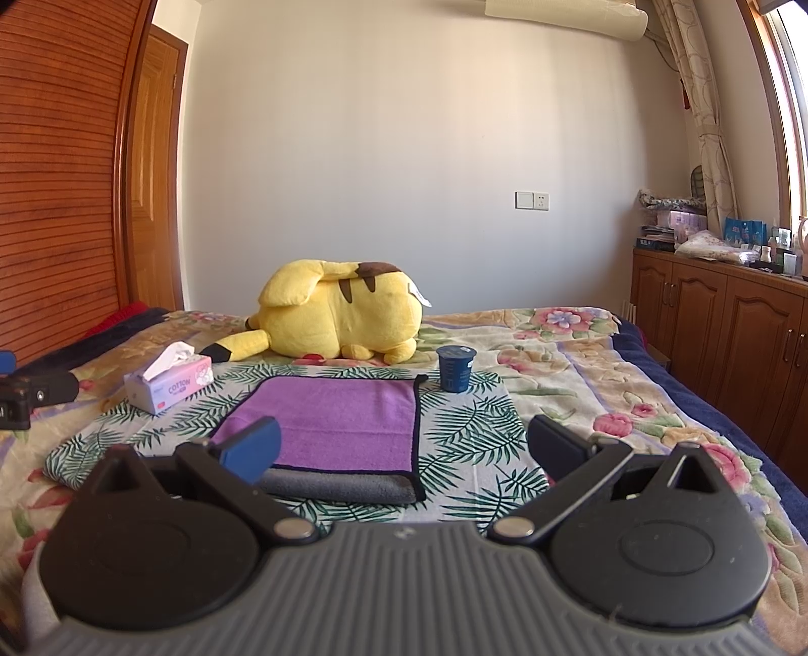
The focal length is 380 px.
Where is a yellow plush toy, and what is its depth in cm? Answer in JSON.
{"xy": [354, 311], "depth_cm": 81.6}
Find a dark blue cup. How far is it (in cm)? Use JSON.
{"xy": [453, 358], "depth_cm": 60.4}
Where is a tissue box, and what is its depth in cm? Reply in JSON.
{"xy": [155, 395], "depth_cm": 49.2}
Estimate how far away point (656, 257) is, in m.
1.449
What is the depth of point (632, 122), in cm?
148.2
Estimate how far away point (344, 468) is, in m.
0.410
